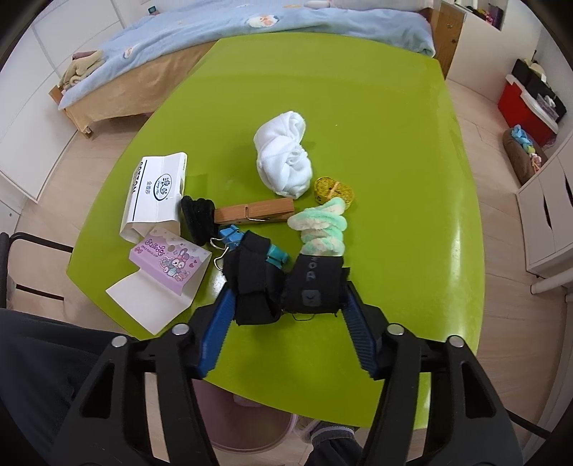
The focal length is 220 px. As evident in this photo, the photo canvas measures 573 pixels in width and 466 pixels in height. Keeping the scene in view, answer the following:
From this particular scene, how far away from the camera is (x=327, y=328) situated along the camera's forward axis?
0.135m

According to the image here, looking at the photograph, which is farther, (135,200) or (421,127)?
(421,127)

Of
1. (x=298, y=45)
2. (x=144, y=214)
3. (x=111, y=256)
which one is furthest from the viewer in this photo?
(x=298, y=45)

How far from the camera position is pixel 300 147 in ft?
0.511

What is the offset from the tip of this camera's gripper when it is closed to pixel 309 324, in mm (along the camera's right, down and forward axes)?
(14, 24, 7)

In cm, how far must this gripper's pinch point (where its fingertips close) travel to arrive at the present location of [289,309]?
1.9

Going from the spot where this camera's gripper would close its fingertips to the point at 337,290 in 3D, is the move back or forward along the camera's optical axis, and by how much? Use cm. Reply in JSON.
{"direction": "back", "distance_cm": 2.5}

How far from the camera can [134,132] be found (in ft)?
2.862

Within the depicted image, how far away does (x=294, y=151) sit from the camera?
5.96 inches

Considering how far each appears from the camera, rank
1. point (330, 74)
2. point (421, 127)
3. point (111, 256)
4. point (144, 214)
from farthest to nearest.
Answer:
point (330, 74)
point (421, 127)
point (111, 256)
point (144, 214)

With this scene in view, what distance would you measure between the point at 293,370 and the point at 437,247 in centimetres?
14.3

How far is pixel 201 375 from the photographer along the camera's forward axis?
0.060 metres

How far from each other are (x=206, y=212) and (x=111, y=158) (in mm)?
1150

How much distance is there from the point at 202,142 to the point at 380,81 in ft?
0.827

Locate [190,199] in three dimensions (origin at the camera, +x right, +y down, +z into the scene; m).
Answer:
(-0.067, -0.024, 0.144)

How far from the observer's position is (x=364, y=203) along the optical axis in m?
0.167

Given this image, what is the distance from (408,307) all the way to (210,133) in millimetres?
249

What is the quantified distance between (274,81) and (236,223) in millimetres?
212

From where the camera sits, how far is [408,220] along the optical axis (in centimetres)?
15.9

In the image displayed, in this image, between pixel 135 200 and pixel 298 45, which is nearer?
pixel 135 200

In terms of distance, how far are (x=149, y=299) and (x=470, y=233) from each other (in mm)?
279

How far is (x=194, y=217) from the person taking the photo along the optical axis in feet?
0.466

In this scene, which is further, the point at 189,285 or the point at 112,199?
the point at 112,199

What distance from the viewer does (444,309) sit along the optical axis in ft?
0.426

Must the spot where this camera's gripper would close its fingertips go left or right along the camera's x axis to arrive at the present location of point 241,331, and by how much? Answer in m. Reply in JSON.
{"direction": "left", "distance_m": 0.032}

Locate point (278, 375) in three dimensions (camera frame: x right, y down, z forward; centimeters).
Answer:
(-0.5, 9.5, 12.5)

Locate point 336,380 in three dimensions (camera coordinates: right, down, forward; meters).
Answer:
(0.033, 0.098, 0.120)
